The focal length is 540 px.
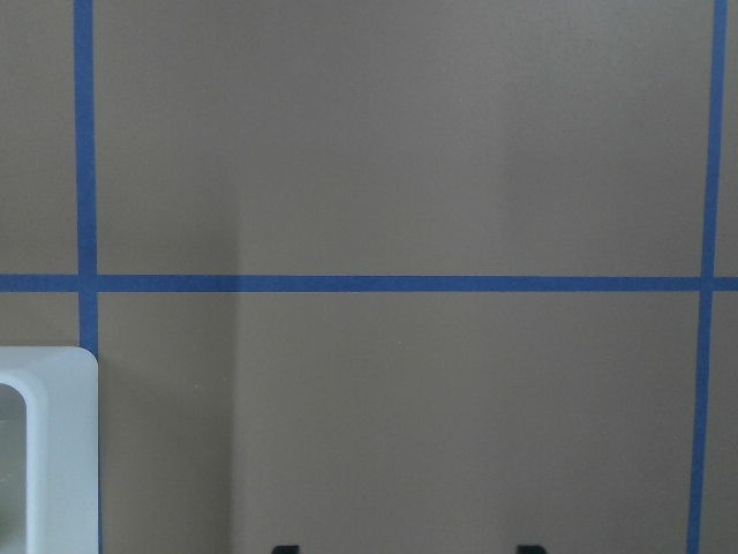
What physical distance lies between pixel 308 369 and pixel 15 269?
0.572 feet

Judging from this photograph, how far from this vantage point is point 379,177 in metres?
0.330

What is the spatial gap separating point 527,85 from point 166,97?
0.220 meters

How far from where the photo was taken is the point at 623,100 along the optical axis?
13.92 inches

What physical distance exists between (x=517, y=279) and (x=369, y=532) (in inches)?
7.40

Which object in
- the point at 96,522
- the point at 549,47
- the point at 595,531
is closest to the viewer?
the point at 96,522

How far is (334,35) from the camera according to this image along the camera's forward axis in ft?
1.050

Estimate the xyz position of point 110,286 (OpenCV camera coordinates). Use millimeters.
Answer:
(-149, 4, 308)

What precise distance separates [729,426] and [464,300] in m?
0.221

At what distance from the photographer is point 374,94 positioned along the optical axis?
32.6cm

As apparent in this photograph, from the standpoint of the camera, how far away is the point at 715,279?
373mm

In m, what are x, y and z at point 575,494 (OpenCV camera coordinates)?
(0.141, 0.146, 0.365)

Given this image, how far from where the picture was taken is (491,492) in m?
0.355

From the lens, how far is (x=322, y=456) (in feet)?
1.098

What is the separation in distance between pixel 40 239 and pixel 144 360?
89mm

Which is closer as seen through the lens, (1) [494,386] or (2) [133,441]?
(2) [133,441]

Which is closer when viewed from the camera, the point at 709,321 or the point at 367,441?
the point at 367,441

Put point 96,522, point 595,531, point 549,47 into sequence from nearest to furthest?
point 96,522 < point 549,47 < point 595,531

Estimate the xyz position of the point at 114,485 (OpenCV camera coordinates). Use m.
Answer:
(-0.150, 0.121, 0.315)

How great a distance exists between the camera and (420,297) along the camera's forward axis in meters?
0.339

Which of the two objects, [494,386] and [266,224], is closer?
[266,224]

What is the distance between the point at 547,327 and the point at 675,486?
0.153 meters

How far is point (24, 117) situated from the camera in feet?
0.968
